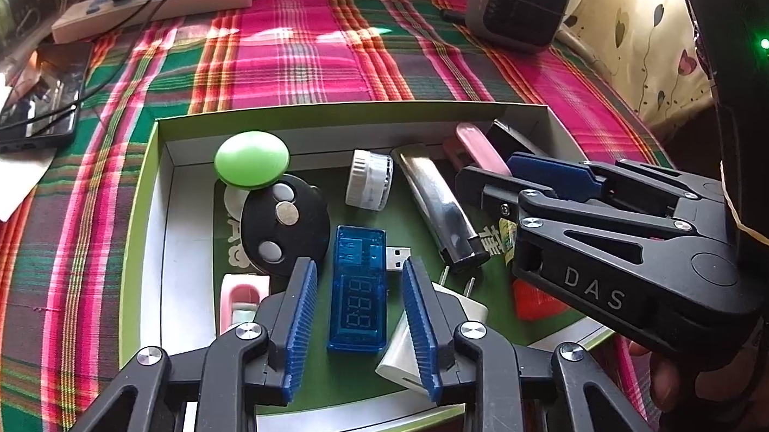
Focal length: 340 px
pink bar (x, y) ... (480, 148)
the blue USB meter camera range ... 12.6 centimetres
the white cap width (real) ... 2.0 centimetres
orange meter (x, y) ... Orange meter not found
